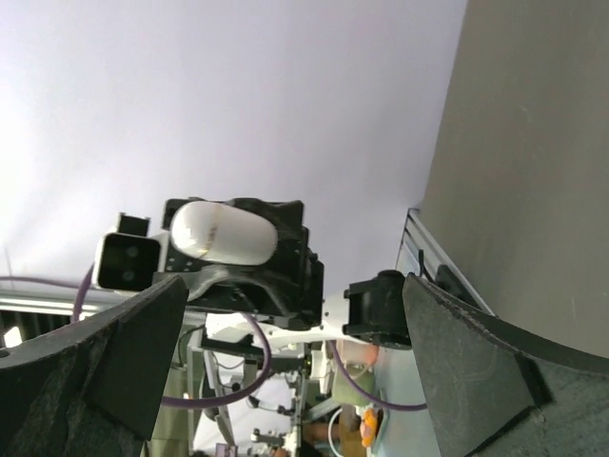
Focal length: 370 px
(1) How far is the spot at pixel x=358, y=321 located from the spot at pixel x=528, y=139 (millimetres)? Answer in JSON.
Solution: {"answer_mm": 277}
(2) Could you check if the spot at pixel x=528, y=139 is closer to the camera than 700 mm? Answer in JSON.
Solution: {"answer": true}
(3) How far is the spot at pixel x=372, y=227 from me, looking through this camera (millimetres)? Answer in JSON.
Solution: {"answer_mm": 765}
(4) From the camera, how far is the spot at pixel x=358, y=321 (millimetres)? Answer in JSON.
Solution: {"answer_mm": 457}
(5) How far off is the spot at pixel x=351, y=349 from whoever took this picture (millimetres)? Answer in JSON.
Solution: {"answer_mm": 875}
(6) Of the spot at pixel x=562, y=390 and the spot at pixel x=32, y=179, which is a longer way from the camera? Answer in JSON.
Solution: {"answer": "spot at pixel x=32, y=179"}
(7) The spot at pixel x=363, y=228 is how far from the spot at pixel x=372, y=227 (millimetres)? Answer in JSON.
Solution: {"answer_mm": 18}
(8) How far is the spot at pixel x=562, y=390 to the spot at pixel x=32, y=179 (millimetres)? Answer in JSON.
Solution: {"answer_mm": 862}
